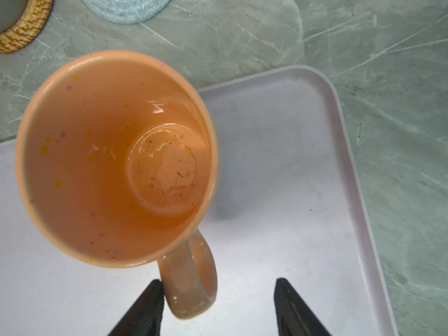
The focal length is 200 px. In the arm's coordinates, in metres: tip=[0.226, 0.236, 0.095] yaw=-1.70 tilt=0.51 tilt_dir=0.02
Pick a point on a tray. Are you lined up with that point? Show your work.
Tray: pixel (296, 174)
Going straight down, the gripper lands at: (216, 288)
Gap right in the image ≈ 0.064 m
Gap up in the image ≈ 0.054 m
Image right, in the arm's axes = (cos(yaw), sin(yaw)) = (cos(-1.70), sin(-1.70)) = (-0.129, -0.992)
Image up, in the arm's axes = (-sin(yaw), cos(yaw)) = (0.992, -0.129)
Move = gap right · image right + gap up · image up = 0.064 · (-0.129, -0.992) + 0.054 · (0.992, -0.129) = (0.045, -0.070) m
Target = tip + move = (0.226, 0.236) + (0.045, -0.070) = (0.271, 0.166) m
Distance to move = √(0.045² + (-0.070)²) = 0.083 m
Lined up (within 0.02 m)? 0.083 ≥ 0.02, so no
